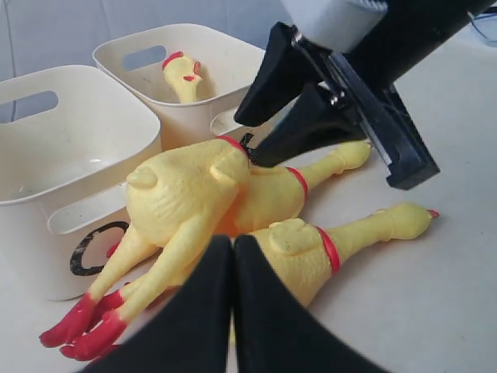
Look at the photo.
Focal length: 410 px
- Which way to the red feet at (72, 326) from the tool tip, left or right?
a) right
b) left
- b
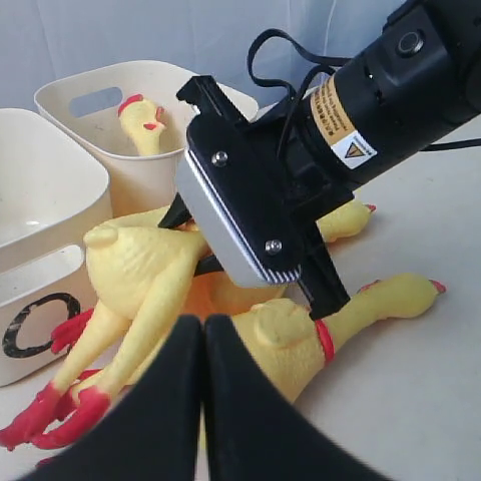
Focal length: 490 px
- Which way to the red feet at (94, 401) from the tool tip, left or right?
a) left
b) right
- a
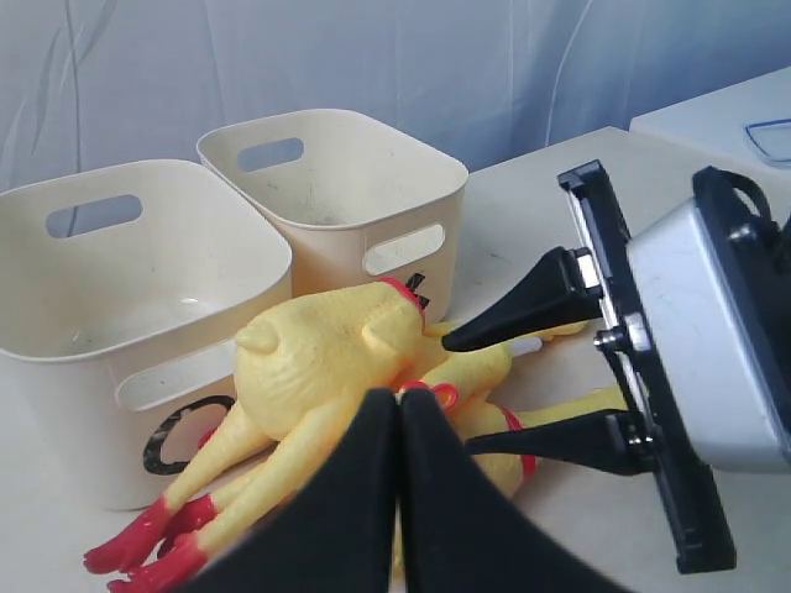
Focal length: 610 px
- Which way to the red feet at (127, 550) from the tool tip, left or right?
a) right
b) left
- b
